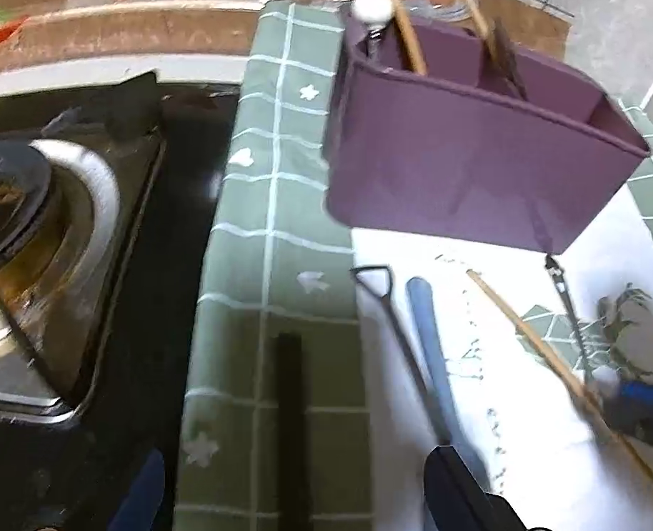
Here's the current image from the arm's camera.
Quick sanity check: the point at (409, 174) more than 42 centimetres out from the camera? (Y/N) N
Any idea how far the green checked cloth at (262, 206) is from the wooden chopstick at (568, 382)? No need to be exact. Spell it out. twenty centimetres
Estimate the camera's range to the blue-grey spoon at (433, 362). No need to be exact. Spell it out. twenty-one centimetres
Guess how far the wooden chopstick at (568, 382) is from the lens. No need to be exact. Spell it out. twenty-two centimetres
